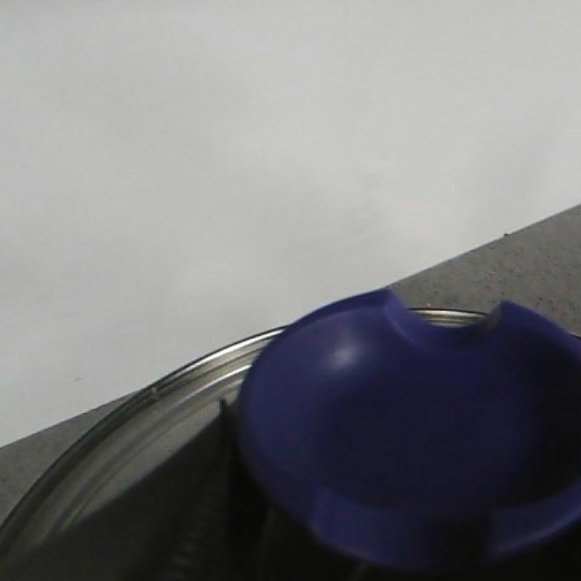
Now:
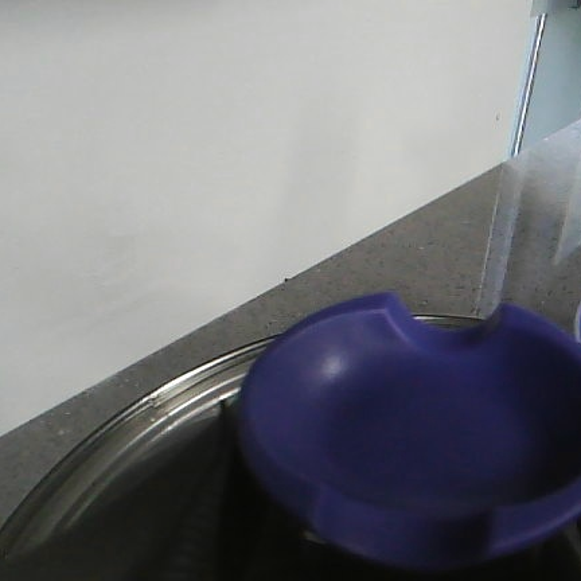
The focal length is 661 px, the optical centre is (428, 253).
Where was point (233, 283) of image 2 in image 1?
[458, 231]
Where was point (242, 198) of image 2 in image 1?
[479, 149]
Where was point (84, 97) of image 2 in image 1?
[361, 41]
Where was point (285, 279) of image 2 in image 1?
[505, 234]
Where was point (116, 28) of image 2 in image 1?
out of view
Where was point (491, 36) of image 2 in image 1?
out of view
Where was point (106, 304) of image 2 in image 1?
[353, 237]
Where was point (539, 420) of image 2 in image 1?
on the gripper
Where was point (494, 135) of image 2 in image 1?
out of view
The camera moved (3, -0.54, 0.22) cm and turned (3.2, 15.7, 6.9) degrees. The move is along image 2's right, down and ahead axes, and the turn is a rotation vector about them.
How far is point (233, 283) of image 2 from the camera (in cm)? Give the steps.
Same point in image 1: (458, 231)
Lens distortion: small
Corrected for the turn = (458, 231) rotated by (-3.2, -15.7, -6.9) degrees = (274, 276)
Shift in x = 274 - 233 = 41 px
Pixels from centre = 274 - 428 = -154 px
Depth = (focal length * move right - pixels from centre * move ahead) / shift = (661 * 3 - (-154) * 0.22) / 41 = (1983 - (-33.88)) / 41 = 2016.88 / 41 = 49.2 cm
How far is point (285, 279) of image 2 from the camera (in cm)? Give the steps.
Same point in image 1: (505, 234)
Lens distortion: small
Corrected for the turn = (505, 234) rotated by (-3.2, -15.7, -6.9) degrees = (322, 273)
Shift in x = 322 - 285 = 37 px
Pixels from centre = 322 - 428 = -106 px
Depth = (focal length * move right - pixels from centre * move ahead) / shift = (661 * 3 - (-106) * 0.22) / 37 = (1983 - (-23.32)) / 37 = 2006.32 / 37 = 54.2 cm
